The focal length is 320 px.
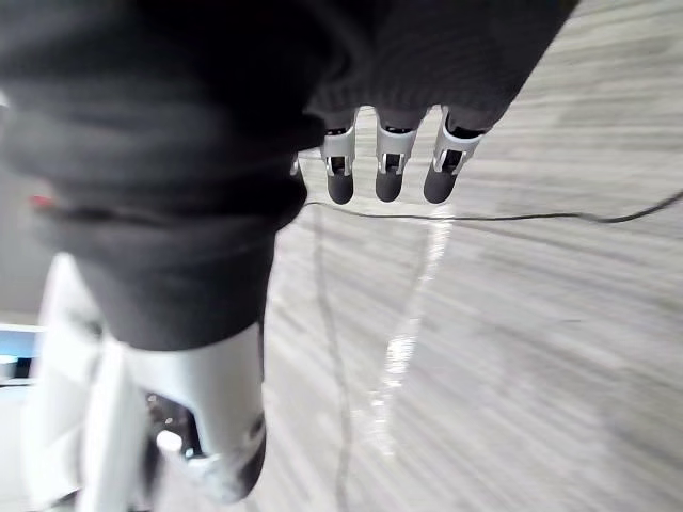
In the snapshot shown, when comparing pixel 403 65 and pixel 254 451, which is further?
pixel 254 451

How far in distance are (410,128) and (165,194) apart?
10.8 centimetres

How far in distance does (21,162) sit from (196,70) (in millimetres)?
37

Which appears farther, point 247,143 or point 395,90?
point 395,90

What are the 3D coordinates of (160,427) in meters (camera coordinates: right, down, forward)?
(-0.051, 0.047, 0.096)

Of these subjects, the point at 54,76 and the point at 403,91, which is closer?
the point at 54,76

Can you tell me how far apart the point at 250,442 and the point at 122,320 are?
0.074 metres

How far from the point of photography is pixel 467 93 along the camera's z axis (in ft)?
0.260

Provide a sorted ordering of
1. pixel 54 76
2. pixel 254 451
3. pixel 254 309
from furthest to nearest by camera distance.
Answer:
pixel 254 451 > pixel 254 309 > pixel 54 76

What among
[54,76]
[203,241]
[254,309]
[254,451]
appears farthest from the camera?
[254,451]

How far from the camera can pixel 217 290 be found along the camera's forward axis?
0.075m

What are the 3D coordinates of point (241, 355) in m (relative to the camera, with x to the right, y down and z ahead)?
(-0.026, 0.024, 0.090)

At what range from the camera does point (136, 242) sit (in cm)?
6.1

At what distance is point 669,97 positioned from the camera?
0.780 ft

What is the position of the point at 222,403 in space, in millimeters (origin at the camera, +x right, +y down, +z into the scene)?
(-32, 39, 93)

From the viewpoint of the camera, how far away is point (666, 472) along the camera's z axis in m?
0.212

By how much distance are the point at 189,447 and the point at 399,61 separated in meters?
0.119

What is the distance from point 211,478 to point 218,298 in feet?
0.281

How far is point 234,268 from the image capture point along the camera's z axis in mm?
73

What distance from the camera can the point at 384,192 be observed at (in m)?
0.184

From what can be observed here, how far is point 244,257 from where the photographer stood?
0.236ft

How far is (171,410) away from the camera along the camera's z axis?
3.59 inches

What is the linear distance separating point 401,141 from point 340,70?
0.086m
